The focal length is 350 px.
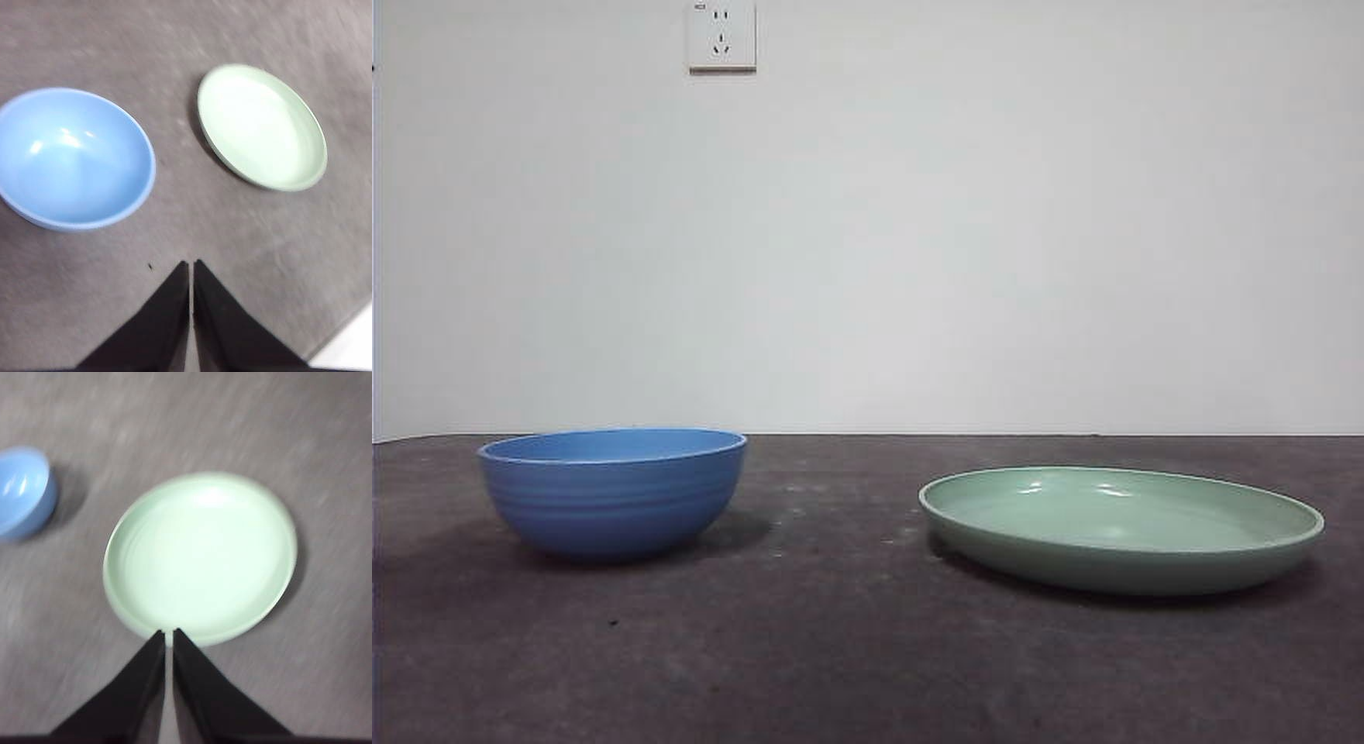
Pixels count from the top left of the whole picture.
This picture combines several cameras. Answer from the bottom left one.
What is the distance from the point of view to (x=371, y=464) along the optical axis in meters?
0.392

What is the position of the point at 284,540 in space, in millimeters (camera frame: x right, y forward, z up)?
(97, 352, 17)

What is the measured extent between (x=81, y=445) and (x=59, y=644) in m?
0.305

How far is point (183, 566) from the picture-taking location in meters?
0.381

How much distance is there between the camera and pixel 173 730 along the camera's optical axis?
12.29 inches

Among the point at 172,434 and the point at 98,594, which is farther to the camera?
the point at 172,434

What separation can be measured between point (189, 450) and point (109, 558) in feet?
0.616

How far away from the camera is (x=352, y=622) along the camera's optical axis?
1.055ft

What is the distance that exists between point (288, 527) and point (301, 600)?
0.072m

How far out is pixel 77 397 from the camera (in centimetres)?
58.4

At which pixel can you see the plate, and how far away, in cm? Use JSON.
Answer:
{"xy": [200, 557], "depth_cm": 38.2}

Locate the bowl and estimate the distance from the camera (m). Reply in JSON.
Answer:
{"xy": [5, 493], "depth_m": 0.492}

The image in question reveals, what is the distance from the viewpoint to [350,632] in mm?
318

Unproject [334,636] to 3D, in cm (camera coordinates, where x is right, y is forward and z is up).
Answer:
(13.1, 31.9, -7.0)

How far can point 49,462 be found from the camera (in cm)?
52.3

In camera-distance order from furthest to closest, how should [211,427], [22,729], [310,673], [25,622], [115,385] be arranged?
1. [115,385]
2. [211,427]
3. [25,622]
4. [22,729]
5. [310,673]

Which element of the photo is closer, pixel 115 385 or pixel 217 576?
pixel 217 576

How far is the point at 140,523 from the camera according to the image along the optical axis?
1.353ft

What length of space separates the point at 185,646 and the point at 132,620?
249 millimetres
